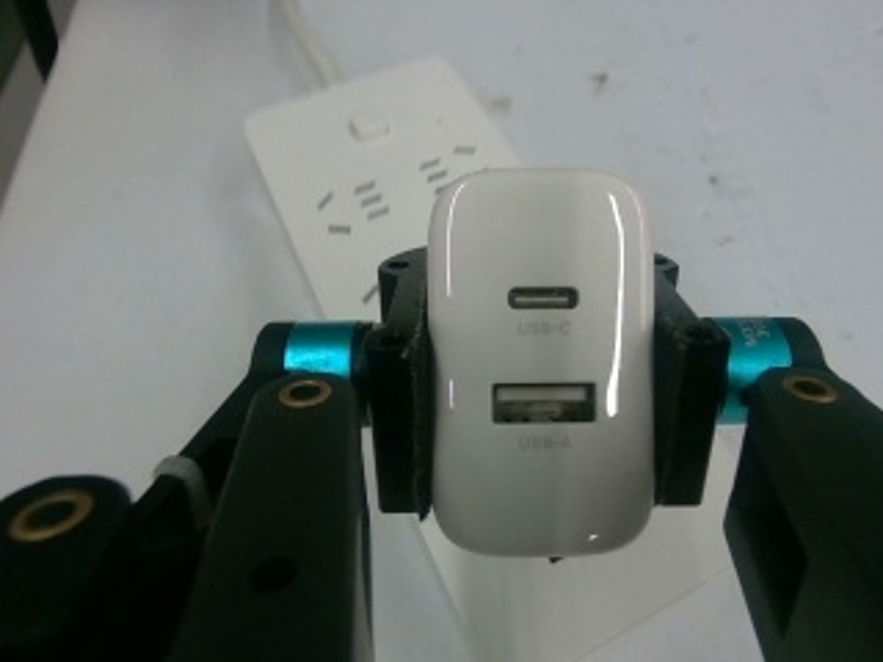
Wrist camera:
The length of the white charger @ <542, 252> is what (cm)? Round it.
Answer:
6 cm.
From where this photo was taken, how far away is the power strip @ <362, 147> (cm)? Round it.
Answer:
22 cm.
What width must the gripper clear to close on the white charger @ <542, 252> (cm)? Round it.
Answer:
3 cm.
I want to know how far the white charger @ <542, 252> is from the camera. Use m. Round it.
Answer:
0.09 m.
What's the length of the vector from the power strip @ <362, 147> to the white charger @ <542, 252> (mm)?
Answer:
144 mm.
